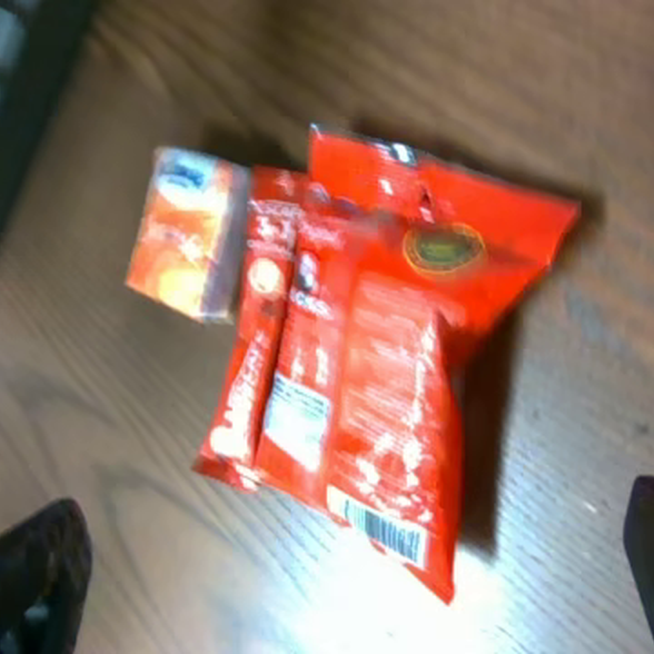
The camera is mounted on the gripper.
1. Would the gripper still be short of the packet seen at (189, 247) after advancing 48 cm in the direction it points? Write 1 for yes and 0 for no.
0
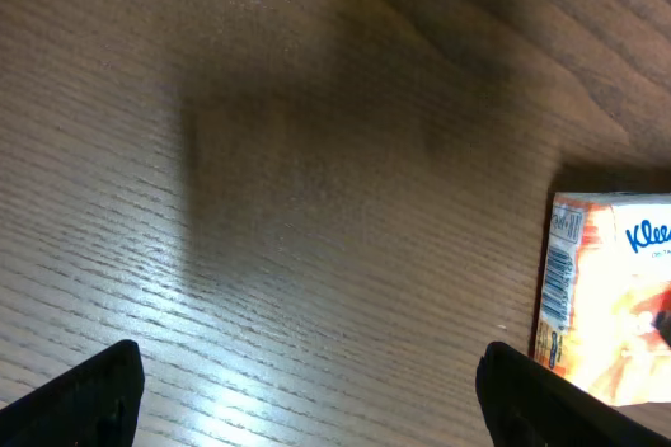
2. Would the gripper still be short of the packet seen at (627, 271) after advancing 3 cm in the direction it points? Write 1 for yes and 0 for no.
1
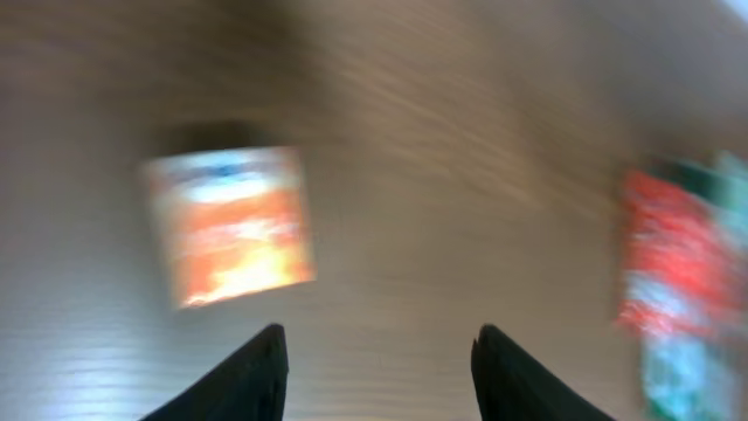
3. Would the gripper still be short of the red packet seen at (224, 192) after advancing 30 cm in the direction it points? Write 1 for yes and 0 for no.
0
